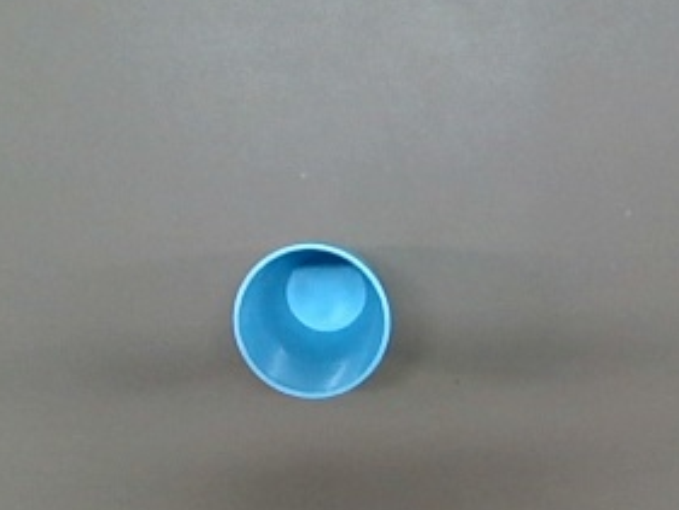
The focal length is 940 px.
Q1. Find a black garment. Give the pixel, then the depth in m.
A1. I can't answer that: there isn't a black garment in the photo.

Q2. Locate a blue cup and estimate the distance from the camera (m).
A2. 310,325, 0.578 meters

